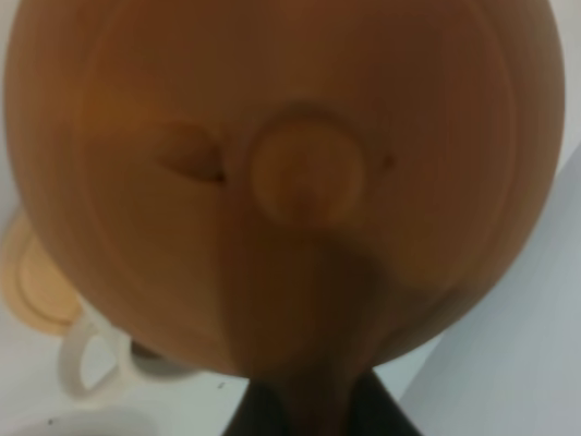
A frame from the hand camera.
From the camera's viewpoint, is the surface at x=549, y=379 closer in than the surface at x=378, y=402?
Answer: no
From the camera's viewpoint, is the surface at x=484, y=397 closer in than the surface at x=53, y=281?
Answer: no
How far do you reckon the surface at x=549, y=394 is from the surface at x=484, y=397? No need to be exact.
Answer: Roughly 5 cm in a straight line.
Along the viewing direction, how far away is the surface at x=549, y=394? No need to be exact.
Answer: It's 44 cm away.
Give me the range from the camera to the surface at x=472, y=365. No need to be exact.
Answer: Around 48 cm.
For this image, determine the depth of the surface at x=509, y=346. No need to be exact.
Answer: I'd say 46 cm.
